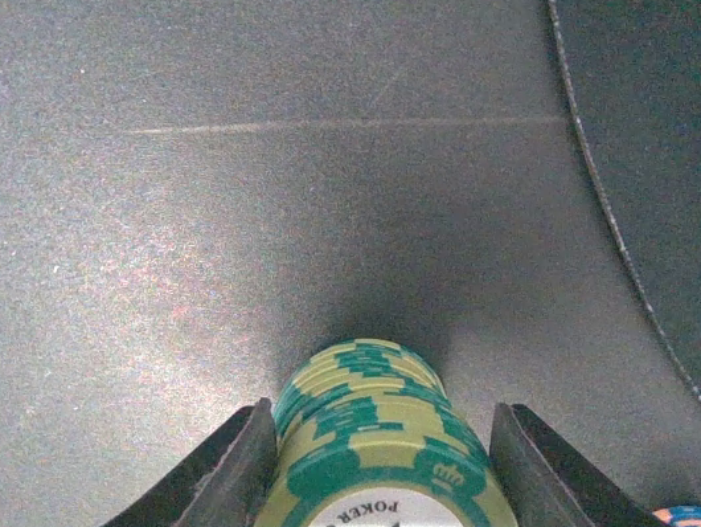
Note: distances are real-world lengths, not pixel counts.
The point at column 126, row 401 from the point at column 374, row 347, distance? Tell me briefly.
Approximately 2.4in.

Calculate the distance from the point at column 441, row 101 to the point at column 593, row 352. Tell me briefly.
Somewhere around 2.7in.

How far back from the lens is the point at column 538, row 290? Tell me briefly.
4.7in, roughly.

What is the Euclidean distance between the point at column 292, row 215 and the point at column 634, row 338? Tell me briefly.
Just about 3.4in.

How far off is the point at column 292, row 215 from whoever took this picture? Tell me briefly.
Around 4.5in.

Looking at this photo, what's the depth of the point at column 634, row 338? Tell me briefly.
About 4.8in.

Please report the distance between the lens and the point at column 441, row 101. Tell me briefly.
I'd estimate 4.3in.

How far from the camera would you say the point at column 374, row 347 is? Tell me briefly.
The camera is 4.6in from the point at column 374, row 347.

